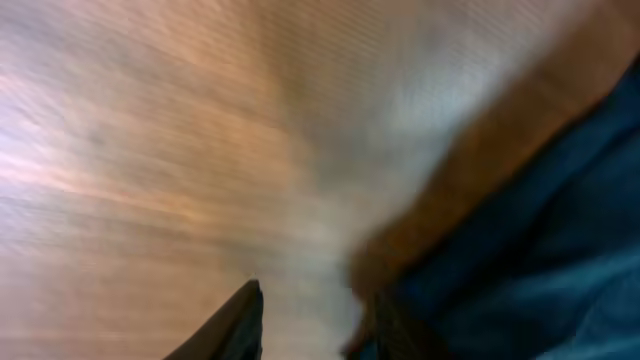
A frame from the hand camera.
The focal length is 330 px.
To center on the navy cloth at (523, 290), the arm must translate right.
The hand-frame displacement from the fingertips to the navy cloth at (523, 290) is 110 mm right, 58 mm down and 60 mm forward.
